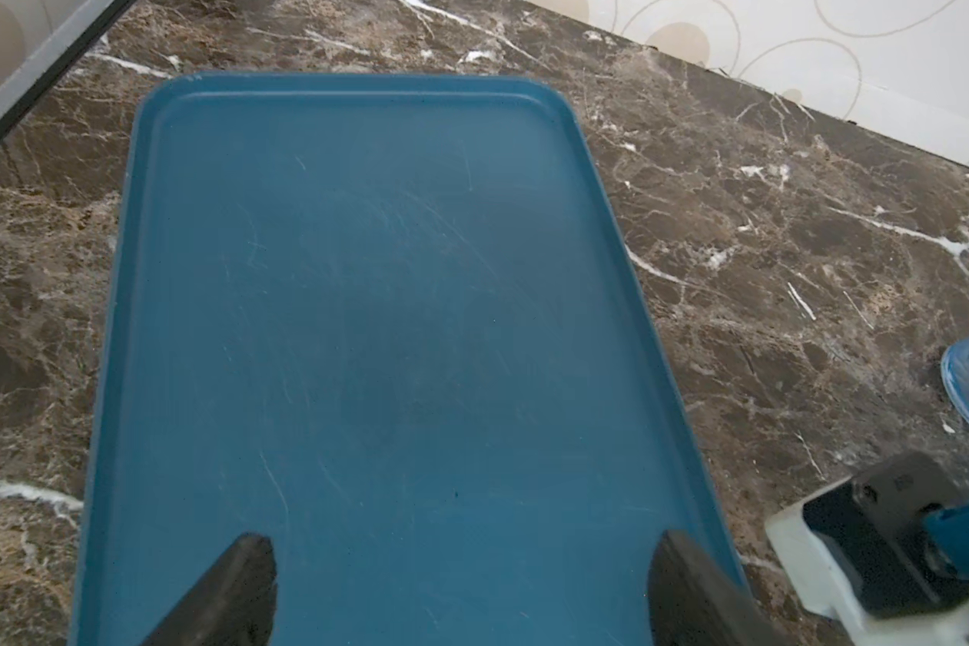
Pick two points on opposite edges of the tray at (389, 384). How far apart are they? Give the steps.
True span ≈ 27.9 cm
Edges: (98, 397), (682, 409)
Span in the image = √((682 - 98)² + (409 - 397)²) = 584 px
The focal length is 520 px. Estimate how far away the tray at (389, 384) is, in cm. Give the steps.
Depth = focal length · true span / span in the image = 520 · 27.9 / 584 = 24.8 cm
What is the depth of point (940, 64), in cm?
42.2
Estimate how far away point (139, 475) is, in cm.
21.9
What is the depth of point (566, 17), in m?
0.43
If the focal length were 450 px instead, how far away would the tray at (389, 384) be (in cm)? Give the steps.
Depth = focal length · true span / span in the image = 450 · 27.9 / 584 = 21.5 cm
